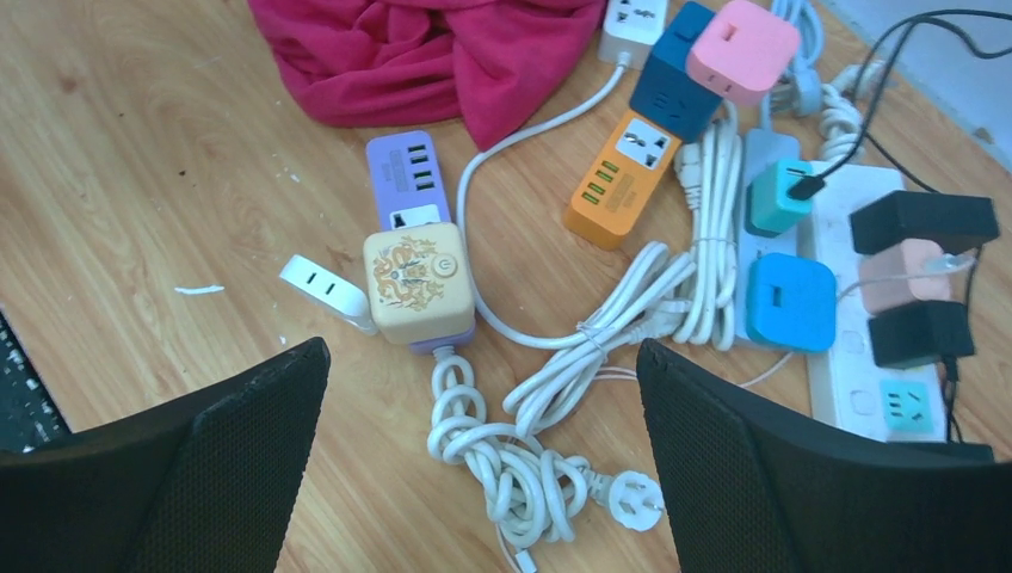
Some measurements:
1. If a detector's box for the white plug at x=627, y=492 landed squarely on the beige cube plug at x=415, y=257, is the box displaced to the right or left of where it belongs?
left
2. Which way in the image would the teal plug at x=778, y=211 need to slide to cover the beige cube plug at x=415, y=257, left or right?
left
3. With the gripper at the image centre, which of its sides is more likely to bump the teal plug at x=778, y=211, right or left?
right
